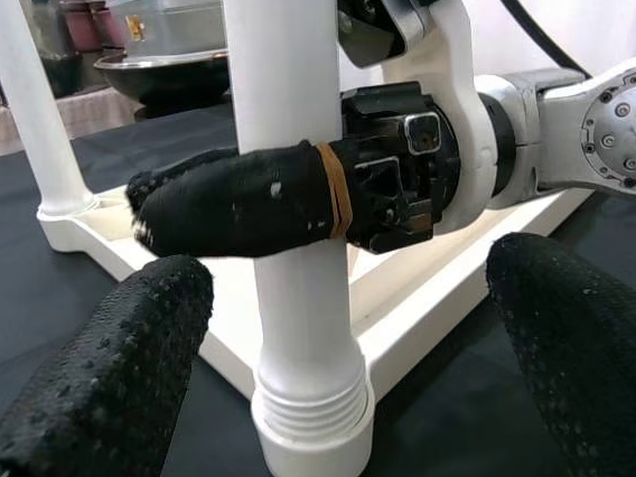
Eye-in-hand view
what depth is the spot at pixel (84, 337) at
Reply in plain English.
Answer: The distance between the lens and the spot at pixel (84, 337) is 0.068 meters.
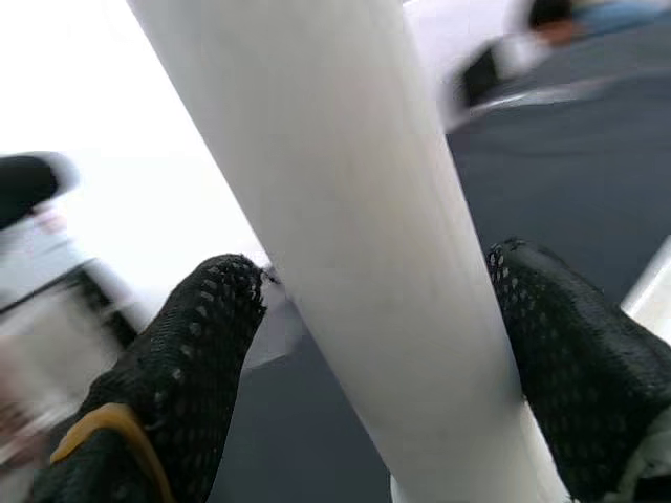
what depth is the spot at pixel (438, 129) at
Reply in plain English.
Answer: The distance between the lens and the spot at pixel (438, 129) is 0.064 meters.
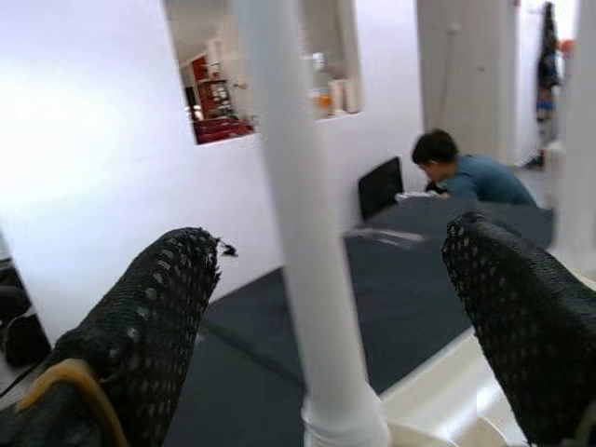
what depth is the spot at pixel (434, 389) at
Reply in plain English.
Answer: The distance between the lens and the spot at pixel (434, 389) is 0.249 meters.
